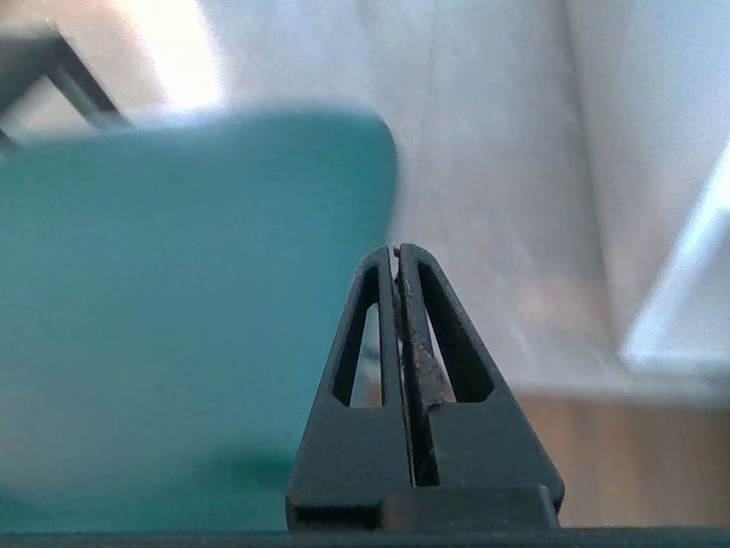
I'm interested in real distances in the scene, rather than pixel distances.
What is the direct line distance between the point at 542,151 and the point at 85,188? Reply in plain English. The 3D distance between the point at 542,151 and the point at 85,188 comes to 101.3 centimetres.
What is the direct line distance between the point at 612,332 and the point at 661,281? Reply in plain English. The 3D distance between the point at 612,332 and the point at 661,281 comes to 32.1 centimetres.
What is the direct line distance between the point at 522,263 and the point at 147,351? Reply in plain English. The 3D distance between the point at 522,263 and the point at 147,351 comes to 84.0 centimetres.
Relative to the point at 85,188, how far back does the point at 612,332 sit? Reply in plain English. Compared with the point at 85,188, the point at 612,332 is farther from the lens by 50.3 centimetres.
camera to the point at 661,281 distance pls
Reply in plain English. The photo places the point at 661,281 at a depth of 56.0 centimetres.
